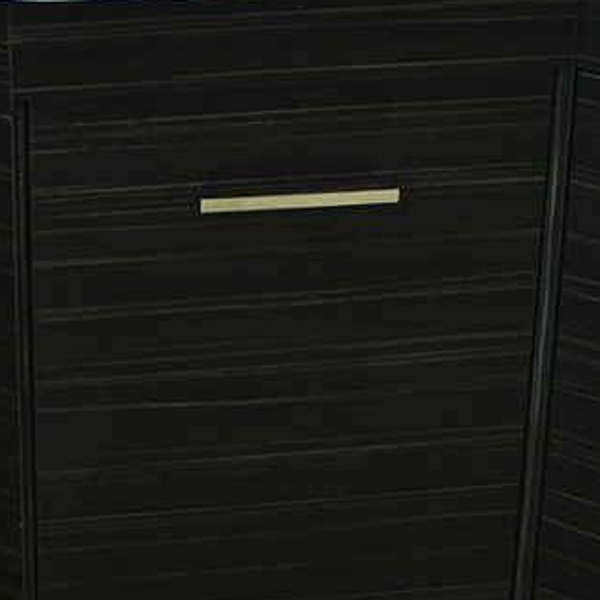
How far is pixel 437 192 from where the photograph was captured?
183 centimetres

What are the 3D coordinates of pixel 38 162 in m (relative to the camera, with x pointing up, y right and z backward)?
(0.12, -0.22, -1.74)

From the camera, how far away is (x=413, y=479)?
195 cm

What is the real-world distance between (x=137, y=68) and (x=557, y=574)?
26.7 inches

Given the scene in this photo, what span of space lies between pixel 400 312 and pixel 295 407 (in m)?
0.13

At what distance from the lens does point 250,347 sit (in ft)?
6.09

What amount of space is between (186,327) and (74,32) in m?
0.30

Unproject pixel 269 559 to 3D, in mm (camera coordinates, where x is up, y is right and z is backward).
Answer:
(-247, -29, -1959)

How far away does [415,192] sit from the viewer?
1822 millimetres

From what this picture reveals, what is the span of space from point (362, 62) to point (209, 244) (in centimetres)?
21

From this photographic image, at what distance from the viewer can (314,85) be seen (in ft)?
5.75

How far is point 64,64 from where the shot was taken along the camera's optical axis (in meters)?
1.70

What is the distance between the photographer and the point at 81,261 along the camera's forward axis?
70.4 inches

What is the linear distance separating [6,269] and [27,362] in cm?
9

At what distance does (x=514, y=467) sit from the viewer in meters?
1.97

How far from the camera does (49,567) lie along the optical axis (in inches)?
75.4

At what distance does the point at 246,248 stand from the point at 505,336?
10.7 inches

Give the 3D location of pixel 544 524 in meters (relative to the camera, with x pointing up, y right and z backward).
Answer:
(-0.22, 0.24, -2.00)
